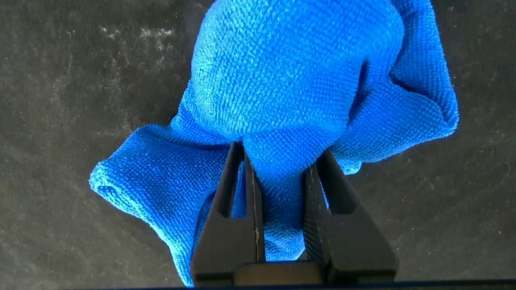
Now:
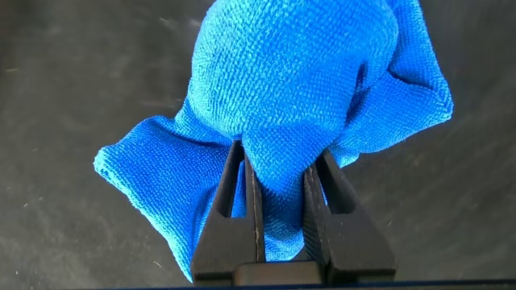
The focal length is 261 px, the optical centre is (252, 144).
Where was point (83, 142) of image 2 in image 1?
[34, 173]
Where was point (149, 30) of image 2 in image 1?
[86, 38]
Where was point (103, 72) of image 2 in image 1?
[38, 93]
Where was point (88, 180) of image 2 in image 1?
[50, 212]
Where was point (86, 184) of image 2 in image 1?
[49, 216]
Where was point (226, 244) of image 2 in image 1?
on the gripper
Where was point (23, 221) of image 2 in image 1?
out of view
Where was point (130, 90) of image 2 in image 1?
[77, 115]
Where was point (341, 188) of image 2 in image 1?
on the gripper
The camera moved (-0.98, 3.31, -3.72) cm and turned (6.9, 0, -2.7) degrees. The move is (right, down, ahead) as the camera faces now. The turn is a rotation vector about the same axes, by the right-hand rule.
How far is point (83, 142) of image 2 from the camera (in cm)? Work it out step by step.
Same point in image 1: (34, 173)
Lens distortion: small
With the camera's turn undone = (34, 173) rotated by (-6.9, 0, 2.7) degrees = (28, 195)
Shift in x = 28 − 83 = -55 px
Pixels from centre = 28 − 252 = -224 px
Depth = (focal length × move right − pixels from centre × move ahead) ÷ shift = (261 × (-0.98) − (-224) × (-3.72)) ÷ (-55) = (-255.78 − 833.28) ÷ (-55) = -1089.06 ÷ (-55) = 19.8 cm
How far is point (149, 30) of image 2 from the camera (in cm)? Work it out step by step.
Same point in image 1: (86, 38)
Lens distortion: small
With the camera's turn undone = (86, 38) rotated by (-6.9, 0, 2.7) degrees = (97, 66)
Shift in x = 97 − 149 = -52 px
Pixels from centre = 97 − 252 = -155 px
Depth = (focal length × move right − pixels from centre × move ahead) ÷ shift = (261 × (-0.98) − (-155) × (-3.72)) ÷ (-52) = (-255.78 − 576.6) ÷ (-52) = -832.38 ÷ (-52) = 16.0 cm
